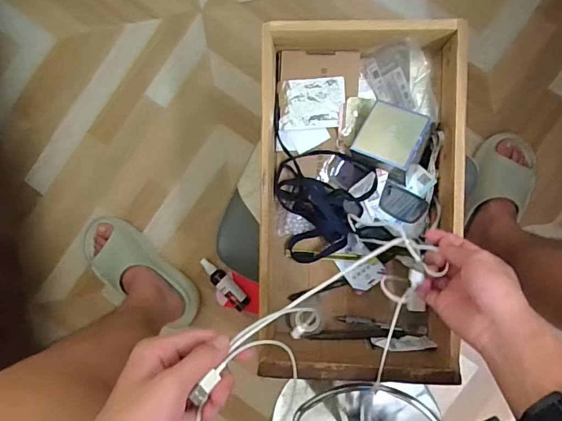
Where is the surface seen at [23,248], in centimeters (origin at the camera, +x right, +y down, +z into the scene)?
(-57.0, 8.5, 97.8)

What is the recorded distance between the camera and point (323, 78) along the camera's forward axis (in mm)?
620

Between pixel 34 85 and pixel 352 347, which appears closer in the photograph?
pixel 352 347

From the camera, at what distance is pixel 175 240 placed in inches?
41.67

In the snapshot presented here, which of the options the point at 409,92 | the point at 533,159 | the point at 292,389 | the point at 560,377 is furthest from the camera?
the point at 292,389

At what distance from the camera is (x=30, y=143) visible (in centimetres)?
104.2

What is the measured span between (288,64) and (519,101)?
0.655m

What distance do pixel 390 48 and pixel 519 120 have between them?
56.6cm

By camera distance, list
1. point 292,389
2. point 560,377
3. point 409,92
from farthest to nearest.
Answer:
point 292,389
point 409,92
point 560,377

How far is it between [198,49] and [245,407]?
84.1cm

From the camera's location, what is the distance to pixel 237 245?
2.281 feet

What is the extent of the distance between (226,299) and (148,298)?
22.8cm

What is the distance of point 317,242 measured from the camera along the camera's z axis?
0.665 meters

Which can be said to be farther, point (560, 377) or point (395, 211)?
point (395, 211)

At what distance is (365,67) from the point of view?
64.0 cm

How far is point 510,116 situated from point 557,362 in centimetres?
78.3

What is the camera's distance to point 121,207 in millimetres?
1053

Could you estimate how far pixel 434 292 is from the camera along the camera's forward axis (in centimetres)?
51.3

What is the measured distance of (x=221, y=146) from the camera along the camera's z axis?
1053mm

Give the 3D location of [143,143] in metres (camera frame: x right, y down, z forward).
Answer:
(-0.327, -0.159, 1.048)

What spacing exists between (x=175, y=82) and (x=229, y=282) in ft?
1.573

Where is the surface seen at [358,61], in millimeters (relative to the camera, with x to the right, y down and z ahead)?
(108, -208, 615)

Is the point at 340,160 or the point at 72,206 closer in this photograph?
the point at 340,160
